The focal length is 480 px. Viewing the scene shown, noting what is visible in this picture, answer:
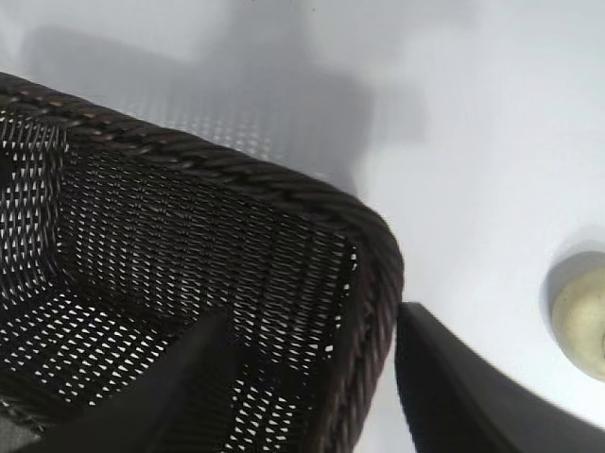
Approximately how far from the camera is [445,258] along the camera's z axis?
0.30 metres

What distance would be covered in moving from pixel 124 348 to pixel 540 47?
32.1 centimetres

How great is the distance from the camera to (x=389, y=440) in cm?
31.2

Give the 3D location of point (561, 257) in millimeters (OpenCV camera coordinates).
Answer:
(146, 24, 279)

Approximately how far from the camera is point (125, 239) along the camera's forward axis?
0.36m

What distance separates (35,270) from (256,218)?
0.17 meters

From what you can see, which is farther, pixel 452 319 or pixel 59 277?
pixel 59 277

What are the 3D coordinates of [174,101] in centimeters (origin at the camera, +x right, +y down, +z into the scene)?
(-9.6, -8.4, 35.5)

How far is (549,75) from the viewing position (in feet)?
0.91

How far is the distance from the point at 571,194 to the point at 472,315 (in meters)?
0.09

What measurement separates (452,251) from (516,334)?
60 millimetres

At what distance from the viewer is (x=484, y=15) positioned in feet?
0.95

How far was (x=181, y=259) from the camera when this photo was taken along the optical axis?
0.35 metres

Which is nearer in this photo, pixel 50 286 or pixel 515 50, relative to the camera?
pixel 515 50

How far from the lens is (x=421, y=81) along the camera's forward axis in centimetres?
30.0

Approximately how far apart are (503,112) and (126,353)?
284mm

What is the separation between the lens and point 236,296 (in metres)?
0.33

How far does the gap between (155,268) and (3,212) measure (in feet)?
0.34

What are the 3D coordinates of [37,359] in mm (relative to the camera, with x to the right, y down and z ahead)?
(-171, 92, 312)

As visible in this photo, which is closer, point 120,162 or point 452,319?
point 452,319

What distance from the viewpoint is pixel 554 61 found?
0.911 feet
